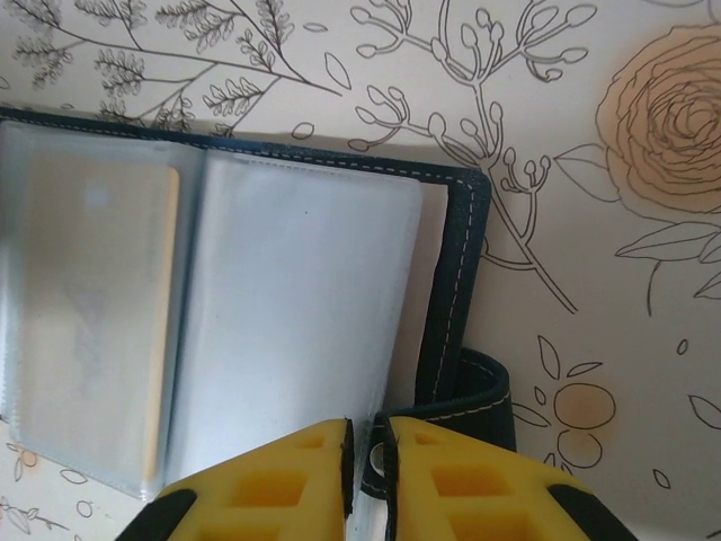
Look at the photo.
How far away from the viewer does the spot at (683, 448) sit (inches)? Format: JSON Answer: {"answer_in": 3.7}
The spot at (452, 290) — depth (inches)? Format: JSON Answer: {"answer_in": 4.0}
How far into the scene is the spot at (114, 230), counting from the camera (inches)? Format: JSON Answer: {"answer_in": 4.7}
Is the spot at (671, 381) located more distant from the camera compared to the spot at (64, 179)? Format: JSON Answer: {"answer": false}
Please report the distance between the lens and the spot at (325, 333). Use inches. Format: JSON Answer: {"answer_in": 4.0}
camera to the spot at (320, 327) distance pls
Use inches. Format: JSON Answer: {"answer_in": 4.0}
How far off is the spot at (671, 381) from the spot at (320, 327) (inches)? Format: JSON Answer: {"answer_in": 3.1}
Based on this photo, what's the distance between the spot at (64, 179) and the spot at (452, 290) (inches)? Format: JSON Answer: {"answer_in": 4.4}
